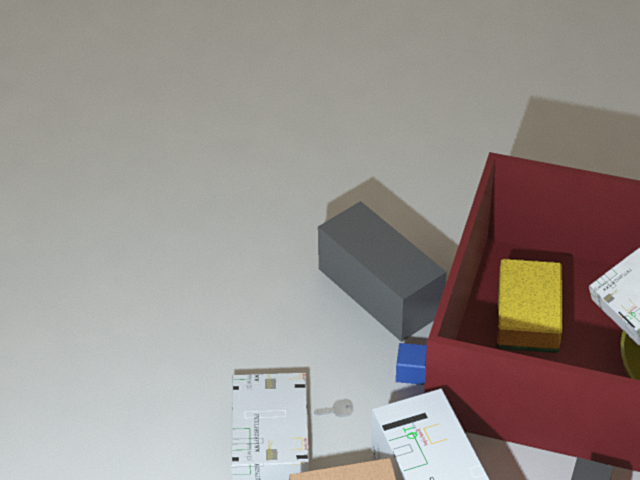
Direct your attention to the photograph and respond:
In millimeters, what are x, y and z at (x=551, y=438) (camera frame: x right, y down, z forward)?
(215, 184, 1406)

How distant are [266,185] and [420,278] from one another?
263 mm

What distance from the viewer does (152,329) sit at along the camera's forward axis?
153.2 cm

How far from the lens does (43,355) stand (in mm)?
1510

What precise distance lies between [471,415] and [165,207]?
17.25 inches

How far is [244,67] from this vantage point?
181.8 cm

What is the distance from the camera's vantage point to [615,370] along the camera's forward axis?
1483 mm

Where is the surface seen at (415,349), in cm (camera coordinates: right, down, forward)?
(9.3, 10.6, 147.2)

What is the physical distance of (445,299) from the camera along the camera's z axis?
1.394 m

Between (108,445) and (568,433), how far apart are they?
43.0 centimetres

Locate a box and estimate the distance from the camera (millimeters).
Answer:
[269, 426], 1412 millimeters

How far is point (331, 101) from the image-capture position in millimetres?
1773

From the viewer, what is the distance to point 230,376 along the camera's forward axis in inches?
58.58

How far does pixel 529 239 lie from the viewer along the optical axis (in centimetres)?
159.2

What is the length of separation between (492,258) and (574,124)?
240mm

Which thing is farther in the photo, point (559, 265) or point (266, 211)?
point (266, 211)

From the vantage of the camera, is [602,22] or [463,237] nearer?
[463,237]

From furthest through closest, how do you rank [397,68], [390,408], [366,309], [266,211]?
[397,68], [266,211], [366,309], [390,408]
